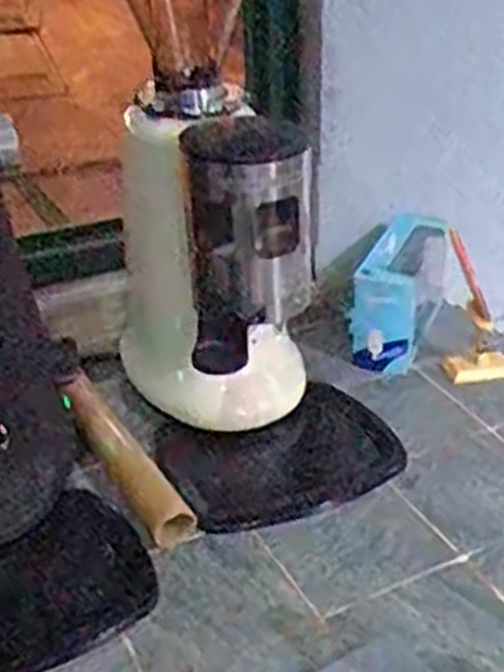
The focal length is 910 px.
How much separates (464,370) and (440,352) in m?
0.10

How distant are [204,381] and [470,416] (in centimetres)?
30.6

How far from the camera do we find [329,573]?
0.82m

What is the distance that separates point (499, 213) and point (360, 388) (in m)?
0.48

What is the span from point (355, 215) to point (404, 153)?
0.11 m

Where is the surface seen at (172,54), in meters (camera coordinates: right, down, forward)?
(-0.083, -0.296, 0.983)

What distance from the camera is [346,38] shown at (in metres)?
1.18

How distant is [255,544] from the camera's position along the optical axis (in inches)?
34.07

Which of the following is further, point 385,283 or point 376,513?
point 385,283

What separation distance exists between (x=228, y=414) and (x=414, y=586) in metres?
0.31

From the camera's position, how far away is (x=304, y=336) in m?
1.25

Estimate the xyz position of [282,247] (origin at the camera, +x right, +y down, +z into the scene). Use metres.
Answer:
(0.030, -0.085, 0.885)

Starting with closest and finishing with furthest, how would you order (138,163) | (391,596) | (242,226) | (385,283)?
(391,596) < (242,226) < (138,163) < (385,283)

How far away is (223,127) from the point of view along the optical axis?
2.898 ft

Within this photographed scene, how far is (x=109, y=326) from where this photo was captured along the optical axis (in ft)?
3.76

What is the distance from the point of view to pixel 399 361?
1.13 metres

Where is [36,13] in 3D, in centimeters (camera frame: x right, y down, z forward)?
(-30.3, -45.7, 134.2)

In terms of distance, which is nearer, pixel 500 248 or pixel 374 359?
pixel 374 359

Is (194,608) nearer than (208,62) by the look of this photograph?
Yes

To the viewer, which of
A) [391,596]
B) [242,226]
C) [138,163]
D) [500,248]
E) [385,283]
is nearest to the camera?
[391,596]

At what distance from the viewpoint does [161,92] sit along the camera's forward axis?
953mm

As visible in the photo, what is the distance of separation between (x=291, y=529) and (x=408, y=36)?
27.81 inches

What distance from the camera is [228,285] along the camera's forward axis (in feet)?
2.97
